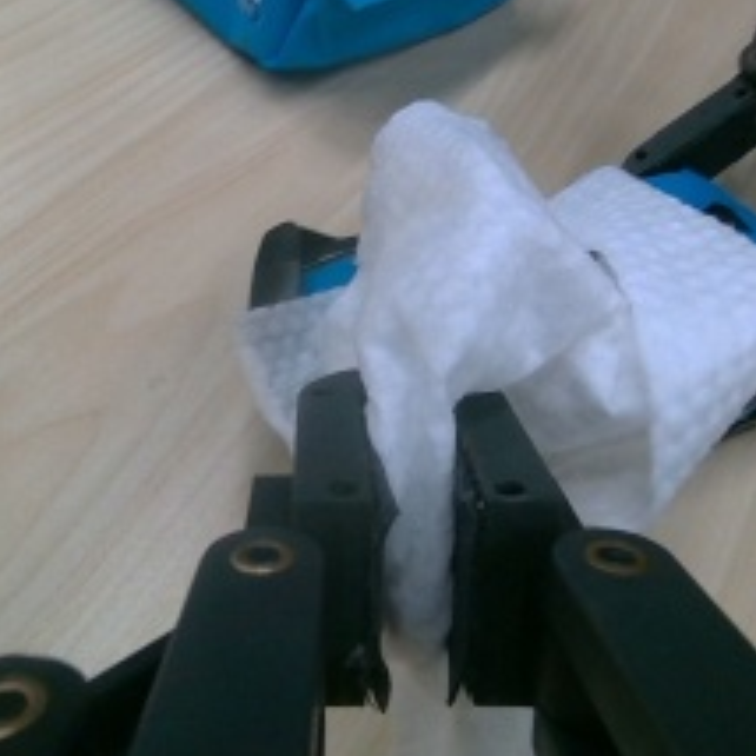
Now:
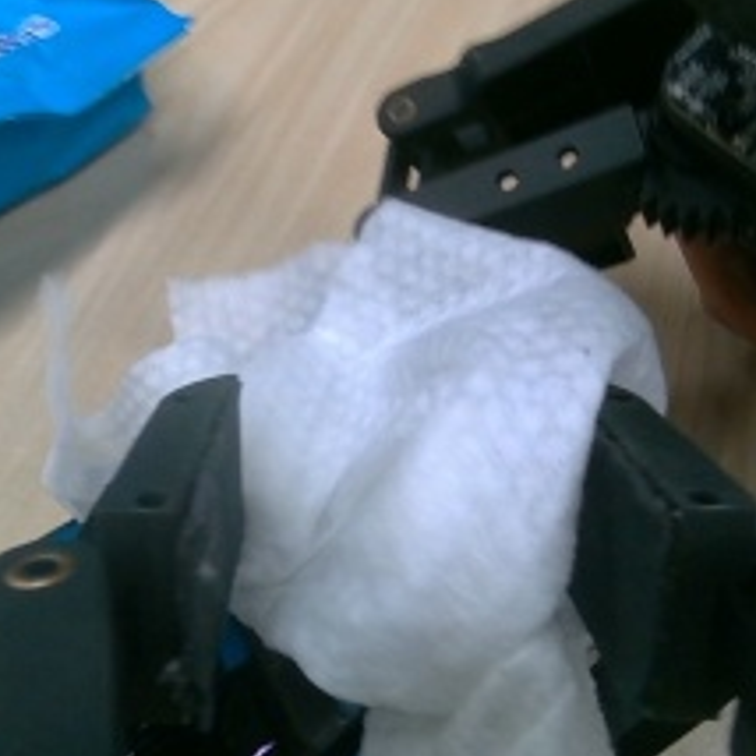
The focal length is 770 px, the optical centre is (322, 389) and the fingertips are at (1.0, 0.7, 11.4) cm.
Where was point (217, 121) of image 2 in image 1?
[561, 8]
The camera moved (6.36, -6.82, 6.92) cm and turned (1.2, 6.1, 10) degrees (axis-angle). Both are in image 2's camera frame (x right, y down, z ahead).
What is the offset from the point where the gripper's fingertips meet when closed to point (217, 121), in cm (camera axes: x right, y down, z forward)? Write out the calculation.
Same point in image 1: (561, 8)
Lens distortion: small
Corrected for the turn = (561, 8) rotated by (-1.2, -6.1, -10) degrees = (407, 8)
Disparity in x = 407 - 217 = 190 px
Pixels from centre = 407 - 322 = 85 px
Depth = (focal length × move right - pixels from centre × move ahead) / disparity = (770 × 6.36 - 85 × 6.92) / 190 = (4897.2 - 588.2) / 190 = 4309 / 190 = 22.7 cm
Right of the camera = (x - centre x) × depth / focal length = (217 - 322) × 22.7 / 770 = -3.1 cm
Down from the camera = (y - centre y) × depth / focal length = (121 - 389) × 22.7 / 770 = -7.9 cm
From the fingertips = (right, down, depth) - fingertips = (-3.1, -7.9, 22.7) - (1.0, 0.7, 11.4) = (-4.1, -8.6, 11.3) cm
Between the fingers? no
